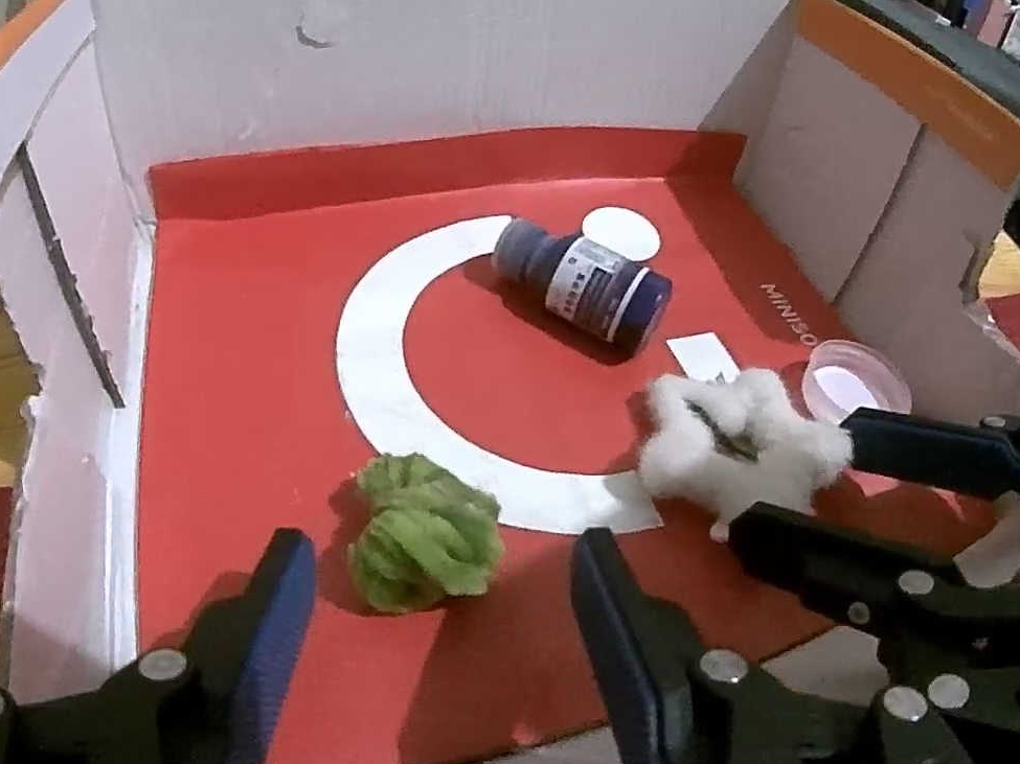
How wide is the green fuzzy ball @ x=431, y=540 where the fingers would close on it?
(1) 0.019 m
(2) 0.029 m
2

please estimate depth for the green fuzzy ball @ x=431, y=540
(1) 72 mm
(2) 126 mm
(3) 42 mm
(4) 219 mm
2

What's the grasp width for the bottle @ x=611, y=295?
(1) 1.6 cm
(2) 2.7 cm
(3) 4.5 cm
2

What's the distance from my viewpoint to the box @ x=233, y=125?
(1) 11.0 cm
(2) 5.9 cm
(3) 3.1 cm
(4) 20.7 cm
4

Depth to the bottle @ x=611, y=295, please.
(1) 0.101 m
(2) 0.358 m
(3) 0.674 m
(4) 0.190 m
4

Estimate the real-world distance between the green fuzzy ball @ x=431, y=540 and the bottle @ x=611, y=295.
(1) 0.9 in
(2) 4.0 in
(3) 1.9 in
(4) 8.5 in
2

